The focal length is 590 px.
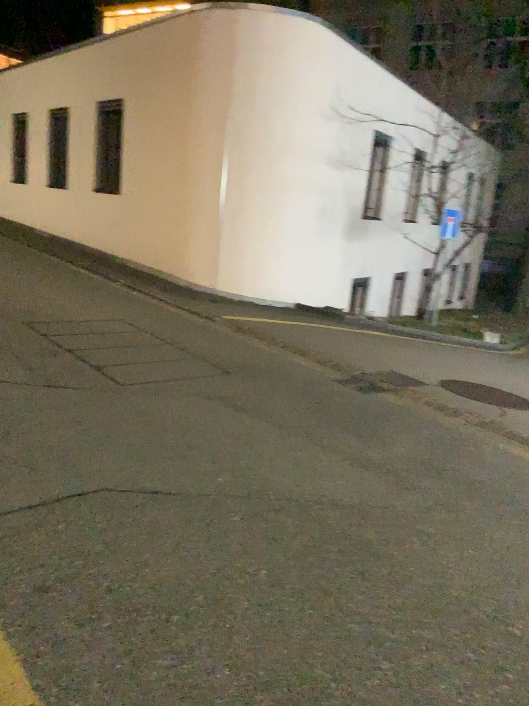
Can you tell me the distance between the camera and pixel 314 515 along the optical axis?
323cm

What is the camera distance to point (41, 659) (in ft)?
6.58

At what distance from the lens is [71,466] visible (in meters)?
3.36

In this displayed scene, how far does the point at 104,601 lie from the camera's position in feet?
7.61

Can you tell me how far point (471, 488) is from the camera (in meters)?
3.85

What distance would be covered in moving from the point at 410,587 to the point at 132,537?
4.32 feet

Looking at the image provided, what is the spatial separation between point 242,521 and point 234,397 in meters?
1.95

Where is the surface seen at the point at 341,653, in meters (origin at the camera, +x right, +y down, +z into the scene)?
(0.30, 1.17, 2.23)

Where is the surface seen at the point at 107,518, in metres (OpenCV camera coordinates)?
(-0.77, 0.86, 2.89)

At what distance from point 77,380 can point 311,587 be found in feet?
9.40

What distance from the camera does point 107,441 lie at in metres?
3.76

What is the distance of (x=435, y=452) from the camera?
4.38 meters

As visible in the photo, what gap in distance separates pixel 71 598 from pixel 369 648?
46.6 inches

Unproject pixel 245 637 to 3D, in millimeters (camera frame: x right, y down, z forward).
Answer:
(-70, 1117, 2242)

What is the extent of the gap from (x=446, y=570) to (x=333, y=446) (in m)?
1.45

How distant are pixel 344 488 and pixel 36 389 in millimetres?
2435

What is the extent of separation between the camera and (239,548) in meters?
2.81

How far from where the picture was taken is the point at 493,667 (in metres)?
2.28
